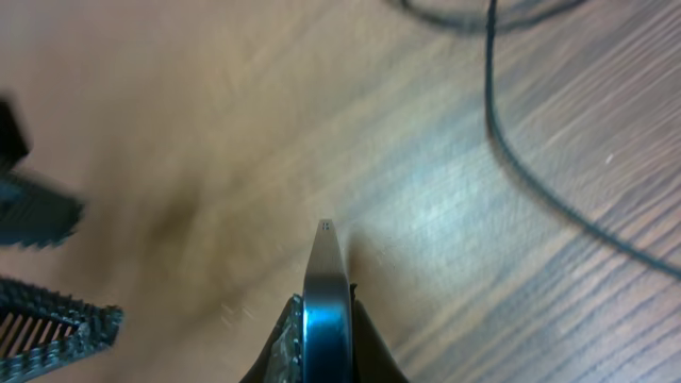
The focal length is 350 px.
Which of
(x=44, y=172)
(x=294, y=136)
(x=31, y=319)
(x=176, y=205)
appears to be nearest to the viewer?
(x=31, y=319)

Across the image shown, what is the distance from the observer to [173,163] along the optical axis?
0.33 m

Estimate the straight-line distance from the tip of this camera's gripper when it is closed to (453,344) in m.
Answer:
0.15

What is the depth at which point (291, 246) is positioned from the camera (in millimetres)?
268

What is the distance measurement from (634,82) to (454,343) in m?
0.20

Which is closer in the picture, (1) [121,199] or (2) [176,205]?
(2) [176,205]

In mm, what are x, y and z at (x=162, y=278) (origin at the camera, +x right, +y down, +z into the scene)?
(-154, 77, 302)

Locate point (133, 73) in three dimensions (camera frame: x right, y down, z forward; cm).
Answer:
(-22.6, -12.9, 38.1)

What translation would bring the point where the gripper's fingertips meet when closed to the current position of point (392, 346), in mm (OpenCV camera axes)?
(36, 68, 133)

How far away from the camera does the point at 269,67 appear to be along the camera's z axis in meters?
0.32

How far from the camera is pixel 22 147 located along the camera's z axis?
190 mm

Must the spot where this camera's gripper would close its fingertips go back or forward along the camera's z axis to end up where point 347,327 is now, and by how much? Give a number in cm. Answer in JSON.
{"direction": "back", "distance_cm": 2.3}

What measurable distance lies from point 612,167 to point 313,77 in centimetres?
22.6

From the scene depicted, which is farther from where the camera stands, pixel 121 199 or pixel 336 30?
pixel 121 199

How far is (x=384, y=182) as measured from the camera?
25.6 centimetres

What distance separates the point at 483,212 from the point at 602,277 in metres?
0.07

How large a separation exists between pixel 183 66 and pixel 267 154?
0.501 feet

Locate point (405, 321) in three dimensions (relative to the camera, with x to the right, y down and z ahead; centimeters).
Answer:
(4.5, 8.7, 22.9)

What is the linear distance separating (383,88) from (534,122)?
0.11m

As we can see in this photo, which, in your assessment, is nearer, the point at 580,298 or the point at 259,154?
the point at 580,298

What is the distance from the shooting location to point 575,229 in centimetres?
20.9

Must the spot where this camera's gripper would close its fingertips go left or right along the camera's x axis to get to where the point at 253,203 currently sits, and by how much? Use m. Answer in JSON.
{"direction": "left", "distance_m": 0.070}

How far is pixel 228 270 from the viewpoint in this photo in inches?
11.09

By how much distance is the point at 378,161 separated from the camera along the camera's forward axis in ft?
0.86

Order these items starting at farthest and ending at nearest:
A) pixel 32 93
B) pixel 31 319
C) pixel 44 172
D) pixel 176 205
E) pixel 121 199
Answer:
pixel 32 93, pixel 44 172, pixel 121 199, pixel 176 205, pixel 31 319

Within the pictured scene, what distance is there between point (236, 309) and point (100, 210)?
19.2 cm

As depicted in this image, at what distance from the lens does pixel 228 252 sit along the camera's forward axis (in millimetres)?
286
